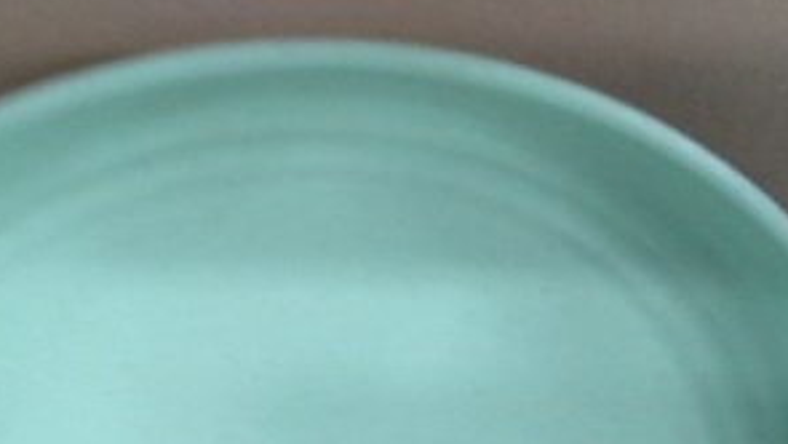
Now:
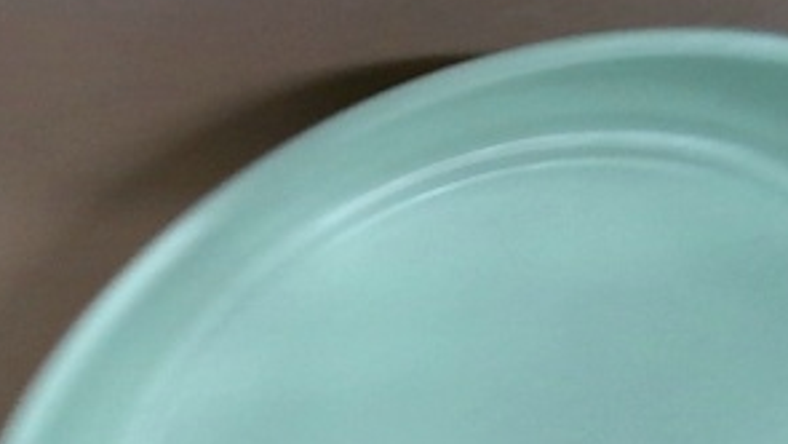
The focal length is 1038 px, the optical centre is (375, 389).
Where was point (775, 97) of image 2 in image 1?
[543, 136]
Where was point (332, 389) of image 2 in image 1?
[63, 395]
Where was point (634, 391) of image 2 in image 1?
[403, 437]
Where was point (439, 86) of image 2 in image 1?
[143, 80]
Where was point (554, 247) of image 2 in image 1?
[312, 272]
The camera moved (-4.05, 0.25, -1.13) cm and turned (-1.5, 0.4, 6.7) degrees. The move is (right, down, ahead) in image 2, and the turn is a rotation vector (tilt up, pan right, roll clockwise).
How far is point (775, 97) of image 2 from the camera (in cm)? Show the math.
In image 1: (543, 136)
Lens distortion: small
With the camera's turn undone = (543, 136) rotated by (1.5, -0.4, -6.7) degrees = (504, 90)
Shift in x = 504 - 775 = -271 px
Pixels from centre = 504 - 375 = 129 px
Depth = (focal length * move right - pixels from centre * move ahead) / shift = (1038 * (-4.05) - 129 * (-1.13)) / (-271) = (-4203.9 - (-145.77)) / (-271) = -4058.13 / (-271) = 15.0 cm
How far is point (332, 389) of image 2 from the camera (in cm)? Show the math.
In image 1: (63, 395)
Lens distortion: small
With the camera's turn undone = (63, 395) rotated by (1.5, -0.4, -6.7) degrees = (56, 405)
Shift in x = 56 - 332 = -276 px
Pixels from centre = 56 - 375 = -319 px
Depth = (focal length * move right - pixels from centre * move ahead) / shift = (1038 * (-4.05) - (-319) * (-1.13)) / (-276) = (-4203.9 - 360.47) / (-276) = -4564.37 / (-276) = 16.5 cm
